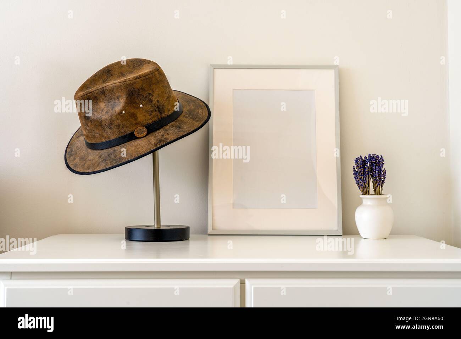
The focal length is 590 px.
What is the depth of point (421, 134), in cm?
157.4
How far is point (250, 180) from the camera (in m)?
1.528
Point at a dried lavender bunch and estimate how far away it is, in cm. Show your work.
Location: (362, 174)
Edge pixels: (360, 156), (365, 195)
Size in pixels = sqrt((365 - 360)^2 + (195 - 156)^2) = 39 px
Actual size ≈ 9.7 cm
Depth = focal length * actual size / size in pixels = 590 * 9.7 / 39 = 146.7 cm
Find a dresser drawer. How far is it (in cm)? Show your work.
Location: (121, 292)
Edge pixels: (0, 294), (238, 292)
Size in pixels = sqrt((238 - 0)^2 + (294 - 292)^2) = 238 px
Actual size ≈ 46.8 cm
Depth = focal length * actual size / size in pixels = 590 * 46.8 / 238 = 116.0 cm
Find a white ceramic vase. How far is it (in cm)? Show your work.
Location: (374, 217)
Edge pixels: (374, 195), (374, 238)
Size in pixels = 238 - 195 = 43 px
Actual size ≈ 10.4 cm
Depth = focal length * actual size / size in pixels = 590 * 10.4 / 43 = 142.7 cm
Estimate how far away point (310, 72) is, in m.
1.560
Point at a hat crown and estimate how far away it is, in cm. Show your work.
Location: (123, 99)
Edge pixels: (79, 119), (167, 79)
Size in pixels = sqrt((167 - 79)^2 + (119 - 79)^2) = 97 px
Actual size ≈ 21.3 cm
Depth = focal length * actual size / size in pixels = 590 * 21.3 / 97 = 129.6 cm
